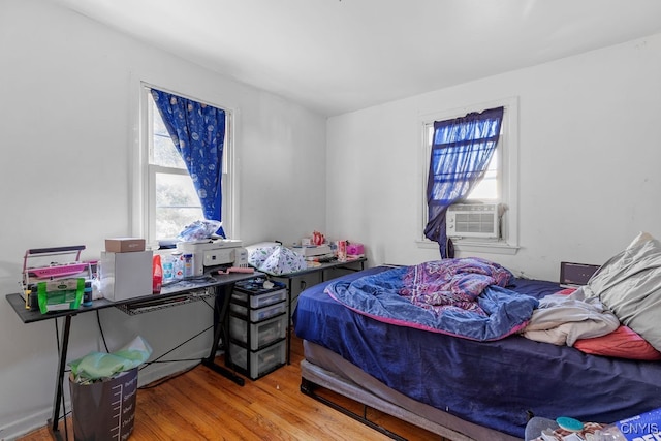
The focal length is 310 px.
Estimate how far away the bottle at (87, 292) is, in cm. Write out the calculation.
Edges: (89, 280), (86, 306)
Actual size ≈ 14.1 cm
Size in the image = √((89 - 86)² + (306 - 280)²) = 26 px
Distance from the camera = focal length × actual size / size in the image = 310 × 14.1 / 26 = 168.1 cm
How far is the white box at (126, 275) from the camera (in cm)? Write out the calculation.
Edges: (99, 275), (152, 275)
Actual size ≈ 30.0 cm
Size in the image = 152 - 99 = 53 px
Distance from the camera = focal length × actual size / size in the image = 310 × 30.0 / 53 = 175.5 cm
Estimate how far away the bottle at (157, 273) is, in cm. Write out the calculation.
Edges: (157, 254), (157, 293)
Actual size ≈ 24.8 cm
Size in the image = 293 - 254 = 39 px
Distance from the camera = focal length × actual size / size in the image = 310 × 24.8 / 39 = 197.1 cm
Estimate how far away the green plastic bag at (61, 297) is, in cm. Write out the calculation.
Edges: (37, 298), (84, 292)
Actual size ≈ 23.6 cm
Size in the image = √((84 - 37)² + (298 - 292)²) = 47 px
Distance from the camera = focal length × actual size / size in the image = 310 × 23.6 / 47 = 155.7 cm
